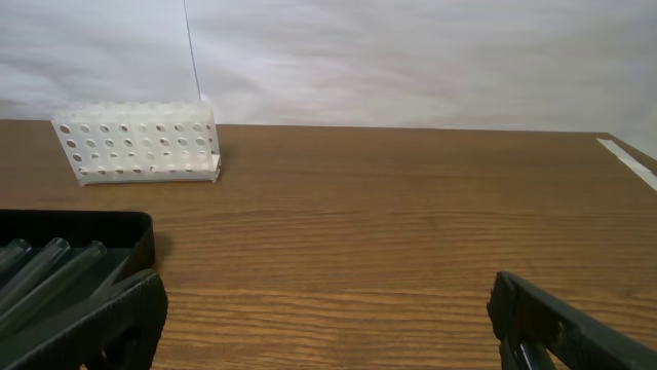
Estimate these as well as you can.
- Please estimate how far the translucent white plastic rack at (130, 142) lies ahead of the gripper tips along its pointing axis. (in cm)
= 29.9
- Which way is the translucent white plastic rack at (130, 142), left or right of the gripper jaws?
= left
